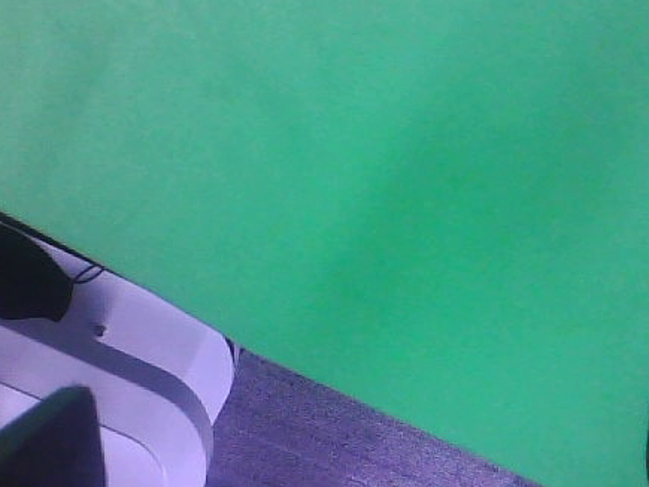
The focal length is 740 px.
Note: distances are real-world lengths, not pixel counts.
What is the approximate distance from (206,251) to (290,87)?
0.077 meters

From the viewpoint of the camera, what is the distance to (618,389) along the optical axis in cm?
33.3

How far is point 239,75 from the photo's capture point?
304mm

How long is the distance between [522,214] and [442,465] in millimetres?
1115

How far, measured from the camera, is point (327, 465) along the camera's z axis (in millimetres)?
1351

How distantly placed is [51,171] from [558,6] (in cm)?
21.7

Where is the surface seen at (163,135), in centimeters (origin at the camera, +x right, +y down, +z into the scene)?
(-6.6, -4.4, 30.8)

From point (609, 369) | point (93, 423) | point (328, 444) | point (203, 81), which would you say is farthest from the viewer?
point (328, 444)

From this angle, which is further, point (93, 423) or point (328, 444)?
point (328, 444)

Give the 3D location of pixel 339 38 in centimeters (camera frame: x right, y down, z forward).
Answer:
(0.6, -8.3, 30.1)

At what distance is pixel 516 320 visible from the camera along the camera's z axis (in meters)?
0.326

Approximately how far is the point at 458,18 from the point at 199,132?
0.115 meters

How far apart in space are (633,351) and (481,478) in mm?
1099

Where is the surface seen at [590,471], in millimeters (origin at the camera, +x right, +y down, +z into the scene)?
(122, 105, 341)

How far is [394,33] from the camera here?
301 mm

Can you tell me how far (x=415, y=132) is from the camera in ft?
1.013

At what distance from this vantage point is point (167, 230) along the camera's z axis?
1.040 feet

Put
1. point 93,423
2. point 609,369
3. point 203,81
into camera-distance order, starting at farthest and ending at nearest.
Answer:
point 609,369 > point 203,81 > point 93,423

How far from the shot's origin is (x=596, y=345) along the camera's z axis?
0.329 m

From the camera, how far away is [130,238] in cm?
31.7

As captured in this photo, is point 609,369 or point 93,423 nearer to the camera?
point 93,423

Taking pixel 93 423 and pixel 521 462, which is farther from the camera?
pixel 521 462

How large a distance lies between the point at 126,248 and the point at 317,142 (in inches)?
3.60
